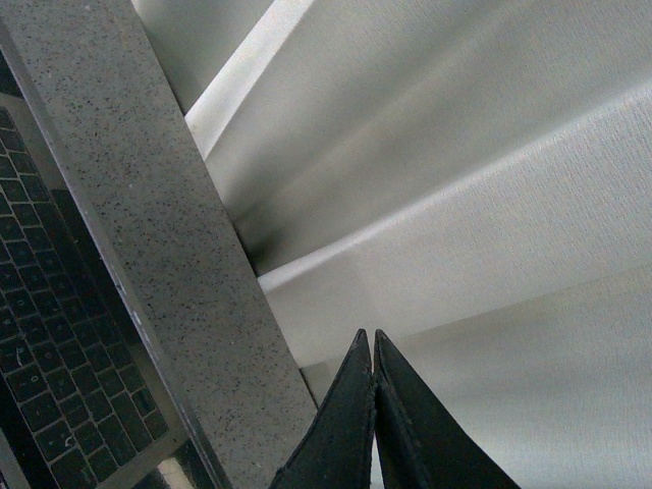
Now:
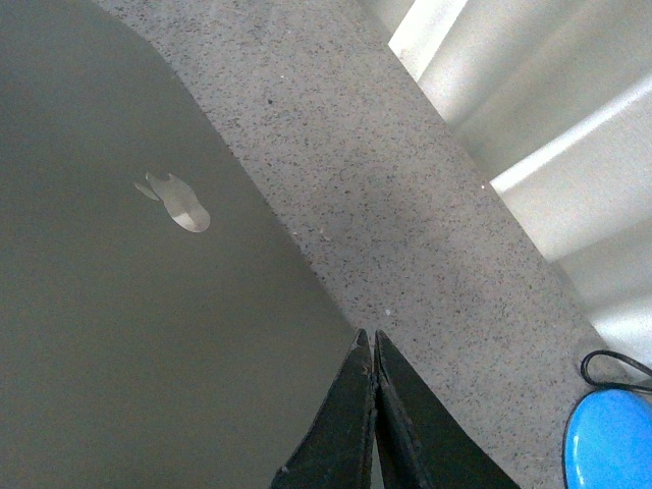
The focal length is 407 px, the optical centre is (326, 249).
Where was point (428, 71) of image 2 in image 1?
[215, 152]
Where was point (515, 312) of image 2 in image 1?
[242, 425]
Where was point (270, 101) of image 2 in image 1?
out of view
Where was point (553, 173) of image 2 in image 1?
[303, 288]
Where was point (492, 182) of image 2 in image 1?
[259, 279]
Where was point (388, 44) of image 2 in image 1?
[184, 114]
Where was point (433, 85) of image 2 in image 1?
[218, 168]
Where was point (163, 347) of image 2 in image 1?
out of view
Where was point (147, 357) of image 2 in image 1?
out of view
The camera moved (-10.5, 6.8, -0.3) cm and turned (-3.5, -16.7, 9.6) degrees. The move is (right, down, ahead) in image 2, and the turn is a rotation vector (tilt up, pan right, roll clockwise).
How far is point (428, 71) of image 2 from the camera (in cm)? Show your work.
Match in image 1: (215, 152)
Lens distortion: small
Corrected for the turn = (215, 152) rotated by (3.5, 16.7, -9.6) degrees = (319, 140)
Disparity in x = 319 - 428 = -109 px
Pixels from centre = 319 - 326 = -7 px
Depth = (focal length * move right - pixels from centre * move ahead) / disparity = (407 * (-10.5) - (-7) * (-0.3)) / (-109) = (-4273.5 - 2.1) / (-109) = -4275.6 / (-109) = 39.2 cm
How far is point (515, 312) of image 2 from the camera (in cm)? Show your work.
Match in image 1: (242, 425)
Lens distortion: small
Corrected for the turn = (242, 425) rotated by (3.5, 16.7, -9.6) degrees = (389, 396)
Disparity in x = 389 - 515 = -126 px
Pixels from centre = 389 - 326 = 63 px
Depth = (focal length * move right - pixels from centre * move ahead) / disparity = (407 * (-10.5) - 63 * (-0.3)) / (-126) = (-4273.5 - (-18.9)) / (-126) = -4254.6 / (-126) = 33.8 cm
